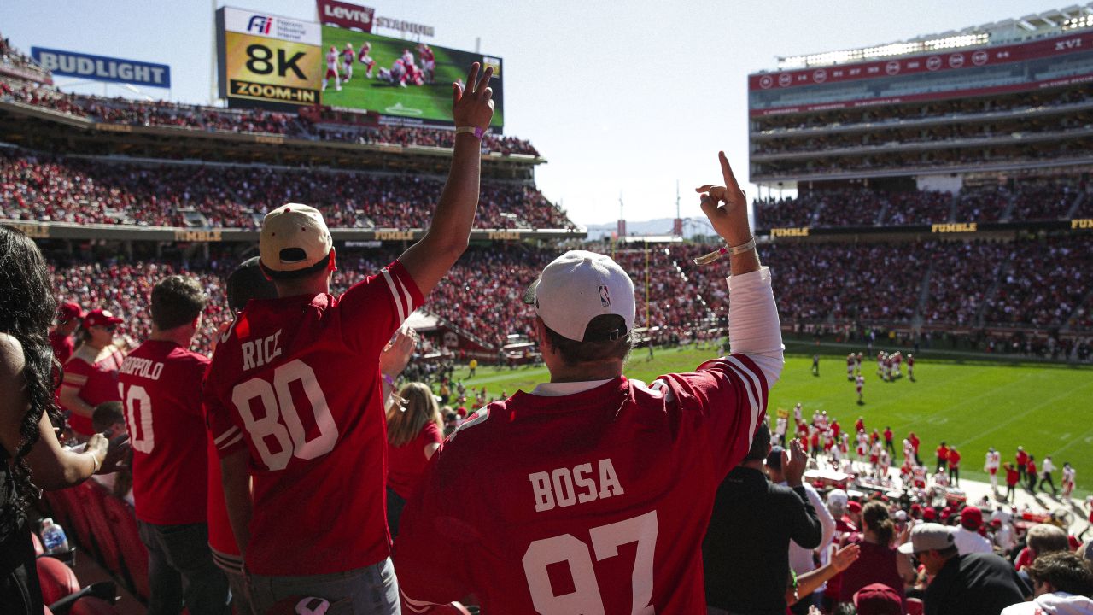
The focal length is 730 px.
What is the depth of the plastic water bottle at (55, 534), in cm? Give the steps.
Edges: (46, 518), (59, 554)
Actual size: about 26.6 cm
Size in the image = sqrt((59 - 46)^2 + (554 - 518)^2) = 38 px
Distance from the camera = focal length * actual size / size in the image = 730 * 26.6 / 38 = 511.0 cm
